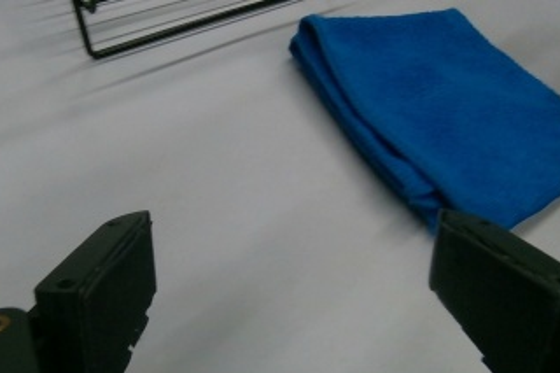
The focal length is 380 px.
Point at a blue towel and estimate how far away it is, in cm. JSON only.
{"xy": [478, 144], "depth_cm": 20.6}
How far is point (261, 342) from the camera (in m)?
0.14
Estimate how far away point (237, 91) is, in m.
0.22
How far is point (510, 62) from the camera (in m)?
0.26
